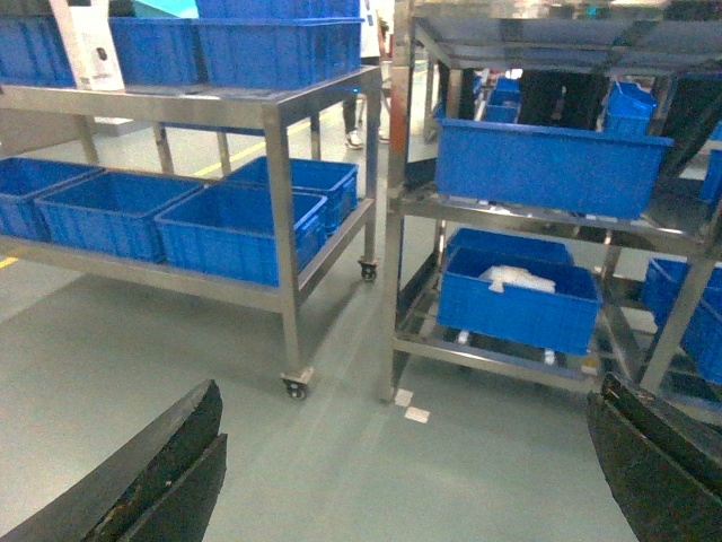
Prompt: What's the additional depth of the spot at pixel (x=222, y=41) compared with the spot at pixel (x=548, y=189), in centimetres? Number only.
Response: 23

Prompt: From this vantage point, how far off is the spot at pixel (x=363, y=206), in centimetres? Number only.
Response: 184

Prompt: Compute the depth of the spot at pixel (x=675, y=32) in camera coordinates. [centimetres] Number only.
Response: 86

Prompt: camera to the spot at pixel (x=121, y=470) distance pls
[centimetres] Number only.
Response: 7

Prompt: the depth at the spot at pixel (x=129, y=207), in centimetres? Number only.
Response: 175

Prompt: Could you estimate how far the spot at pixel (x=333, y=201) is from the camera, in centimetres? Number only.
Response: 156

Prompt: Checking: how far is the spot at pixel (x=129, y=207) from the spot at pixel (x=548, y=189), in centimetres? Number only.
Response: 151

